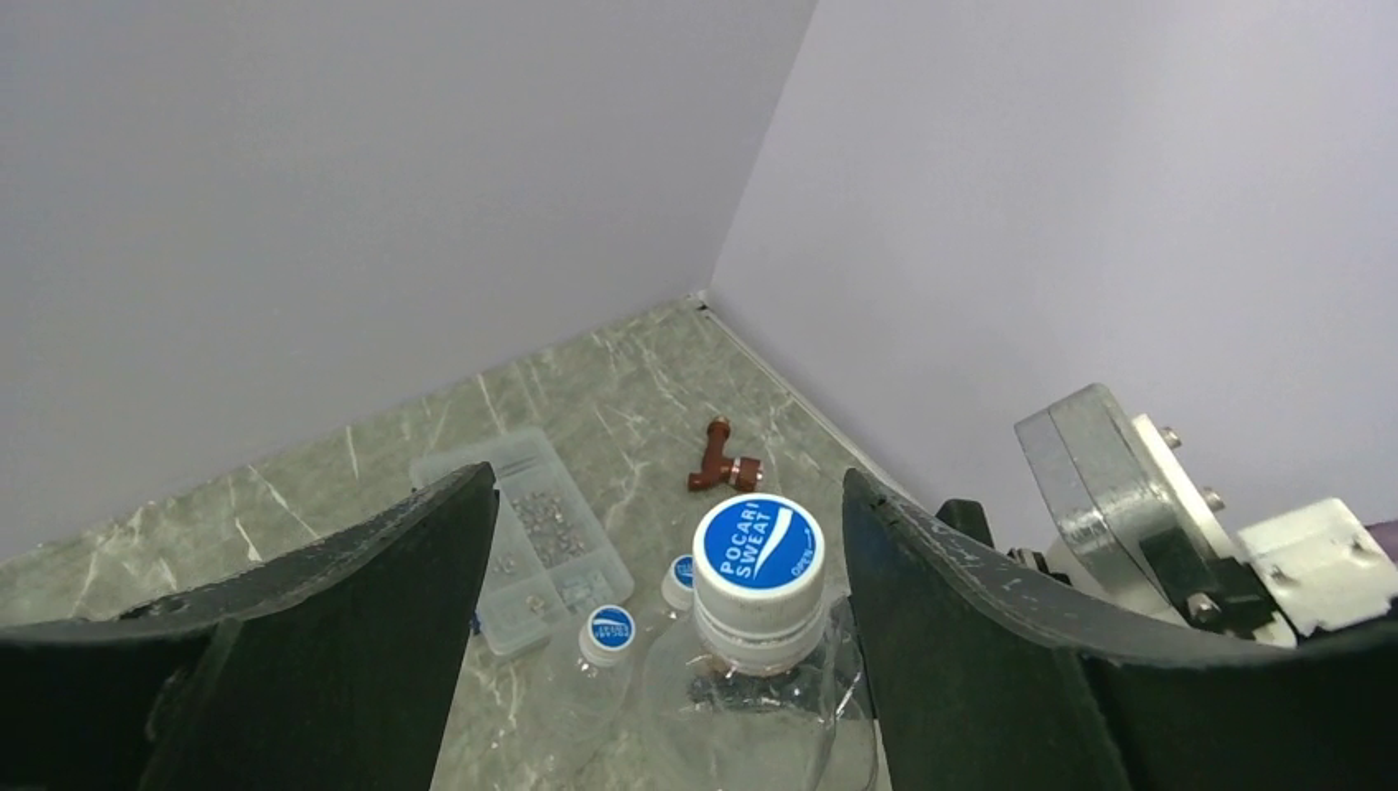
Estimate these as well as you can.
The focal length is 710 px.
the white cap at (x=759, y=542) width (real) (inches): 1
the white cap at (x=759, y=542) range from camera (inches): 6
